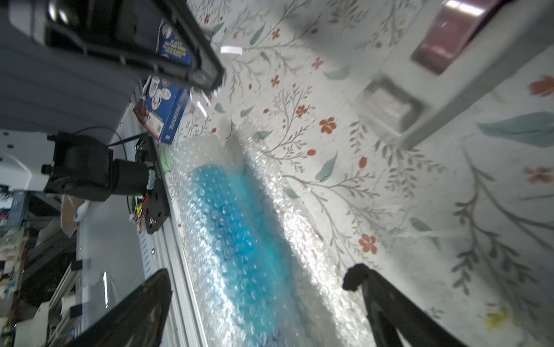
Prompt: How far away does point (x=287, y=124) sit from the point where this was shot? Give it in inches. Just the number.
Response: 8.7

Prompt: Point (x=167, y=290) is how far from the camera? Give it in inches. Just the number.
Response: 3.7

Prompt: What's the depth of point (x=287, y=17) in this frame? Give it in inches. Just the number.
Response: 9.7

Prompt: I want the depth gap: how far behind point (x=92, y=19) is point (x=227, y=287)? Give it in inches. Just the number.
Response: 3.1

Prompt: From this vantage point, how far off is point (x=145, y=114)? Give it in inches. Just the number.
Response: 15.8

